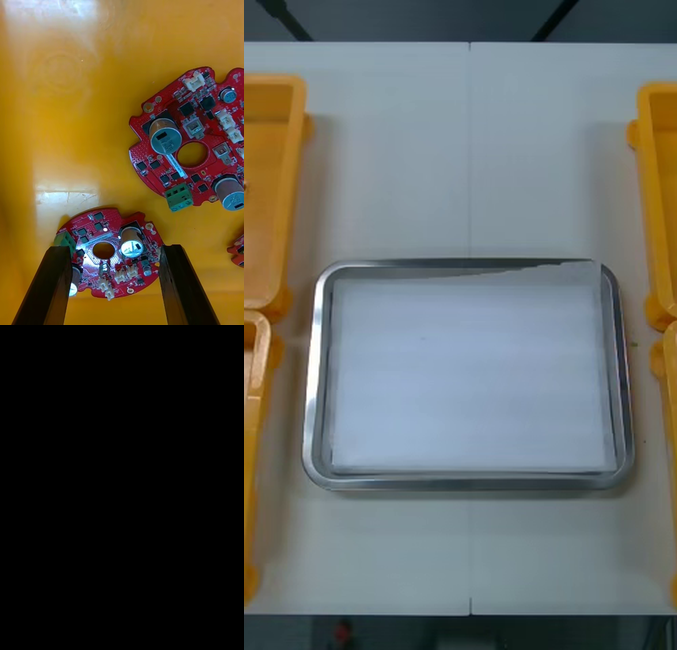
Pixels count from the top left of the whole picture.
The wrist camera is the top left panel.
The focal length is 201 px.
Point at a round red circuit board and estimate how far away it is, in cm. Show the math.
Position in the image: (109, 254)
Edges: (76, 265), (158, 233)
Span in the image = √((158 − 76)² + (265 − 233)²) = 88 px
Real span ≈ 7.3 cm
Distance from the camera = focal length × real span / span in the image = 201 × 7.3 / 88 = 16.7 cm
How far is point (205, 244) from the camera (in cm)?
17.6
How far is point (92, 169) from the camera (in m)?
0.13
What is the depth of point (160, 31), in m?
0.10
